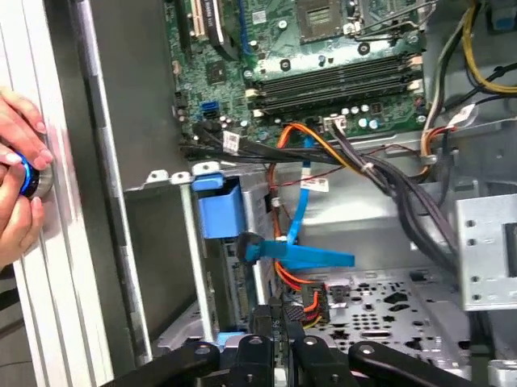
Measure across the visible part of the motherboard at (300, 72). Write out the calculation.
Physical size ≈ 24.3 cm
Edge pixels: (173, 72), (422, 72)
Size in the image = 422 - 173 = 249 px
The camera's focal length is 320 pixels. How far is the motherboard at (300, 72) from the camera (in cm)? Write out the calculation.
Depth = focal length · physical size / size in the image = 320 · 24.3 / 249 = 31.2 cm
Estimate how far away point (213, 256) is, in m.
0.211
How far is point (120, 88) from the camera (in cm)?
23.1
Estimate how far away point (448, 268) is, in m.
0.203
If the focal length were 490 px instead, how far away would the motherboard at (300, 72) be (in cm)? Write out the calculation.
Depth = focal length · physical size / size in the image = 490 · 24.3 / 249 = 47.8 cm
